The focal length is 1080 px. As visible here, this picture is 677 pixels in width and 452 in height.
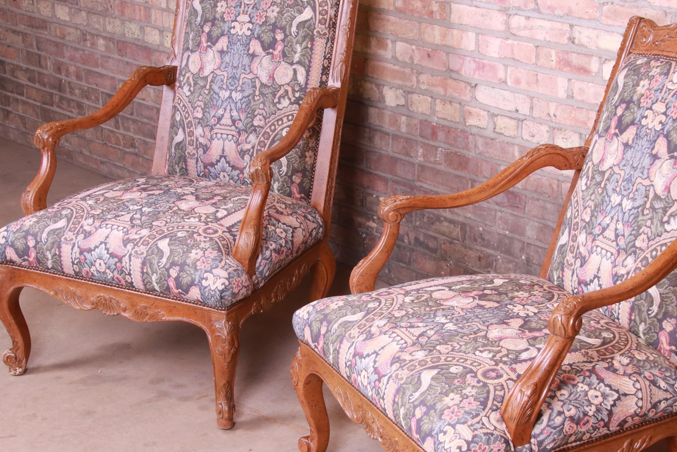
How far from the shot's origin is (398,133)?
11.5ft

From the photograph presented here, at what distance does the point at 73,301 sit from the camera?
297 centimetres

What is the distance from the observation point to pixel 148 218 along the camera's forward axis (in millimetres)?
2916

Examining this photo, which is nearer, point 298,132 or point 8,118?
point 298,132

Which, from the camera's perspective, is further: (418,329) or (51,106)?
(51,106)

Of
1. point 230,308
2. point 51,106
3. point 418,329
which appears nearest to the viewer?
point 418,329

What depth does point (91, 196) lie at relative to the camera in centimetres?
309

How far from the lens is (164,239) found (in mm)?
2815

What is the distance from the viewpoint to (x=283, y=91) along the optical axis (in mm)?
3205

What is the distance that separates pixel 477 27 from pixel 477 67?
0.12m

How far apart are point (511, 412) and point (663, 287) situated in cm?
54

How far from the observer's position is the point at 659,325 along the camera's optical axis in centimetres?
233

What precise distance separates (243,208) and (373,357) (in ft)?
2.82

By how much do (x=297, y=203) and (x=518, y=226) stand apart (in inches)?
26.4

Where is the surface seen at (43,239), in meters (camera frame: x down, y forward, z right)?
(0.04, 2.92, -0.78)

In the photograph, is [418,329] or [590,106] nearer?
[418,329]

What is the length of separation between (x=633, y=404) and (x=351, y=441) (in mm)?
885

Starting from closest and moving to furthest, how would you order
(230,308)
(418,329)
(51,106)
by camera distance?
(418,329), (230,308), (51,106)

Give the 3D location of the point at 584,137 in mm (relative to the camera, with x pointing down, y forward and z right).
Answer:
(-244, 2982, 683)

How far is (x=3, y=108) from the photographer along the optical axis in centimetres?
529

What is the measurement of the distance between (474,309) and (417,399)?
340mm

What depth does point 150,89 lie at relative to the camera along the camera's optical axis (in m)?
4.43

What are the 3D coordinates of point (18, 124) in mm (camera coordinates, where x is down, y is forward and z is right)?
(-478, 5240, -1515)
